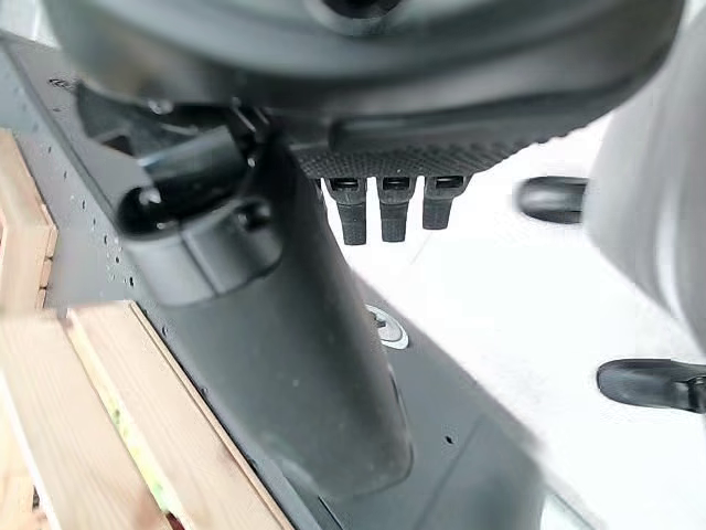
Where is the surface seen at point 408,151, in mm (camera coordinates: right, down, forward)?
(12, -26, 71)

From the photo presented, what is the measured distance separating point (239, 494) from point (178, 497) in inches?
2.02

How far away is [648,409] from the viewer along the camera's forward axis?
49.0 centimetres

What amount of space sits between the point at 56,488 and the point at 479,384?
0.570m

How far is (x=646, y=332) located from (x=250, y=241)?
624mm

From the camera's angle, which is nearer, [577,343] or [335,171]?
[335,171]

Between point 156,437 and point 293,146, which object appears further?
point 156,437

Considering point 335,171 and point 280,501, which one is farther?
point 280,501

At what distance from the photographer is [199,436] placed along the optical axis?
0.328 meters

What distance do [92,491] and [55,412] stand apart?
0.091 metres

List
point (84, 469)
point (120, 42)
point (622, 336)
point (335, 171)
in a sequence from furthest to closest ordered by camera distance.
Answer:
point (622, 336)
point (84, 469)
point (335, 171)
point (120, 42)

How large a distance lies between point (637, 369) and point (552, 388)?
0.383 feet

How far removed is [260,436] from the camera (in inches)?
2.88

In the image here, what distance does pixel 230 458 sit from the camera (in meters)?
0.320

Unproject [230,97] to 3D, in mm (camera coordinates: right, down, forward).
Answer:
(-18, -25, 48)

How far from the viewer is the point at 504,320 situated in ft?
1.859

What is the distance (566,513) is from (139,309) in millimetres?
717

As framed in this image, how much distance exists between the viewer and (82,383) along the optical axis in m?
0.341

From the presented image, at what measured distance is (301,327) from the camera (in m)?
0.063

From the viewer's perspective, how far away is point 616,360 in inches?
19.77

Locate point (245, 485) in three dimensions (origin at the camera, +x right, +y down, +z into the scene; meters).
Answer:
(-0.098, 0.195, 0.308)

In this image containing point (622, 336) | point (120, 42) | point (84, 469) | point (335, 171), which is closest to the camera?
point (120, 42)

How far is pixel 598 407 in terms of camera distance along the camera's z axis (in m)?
0.518
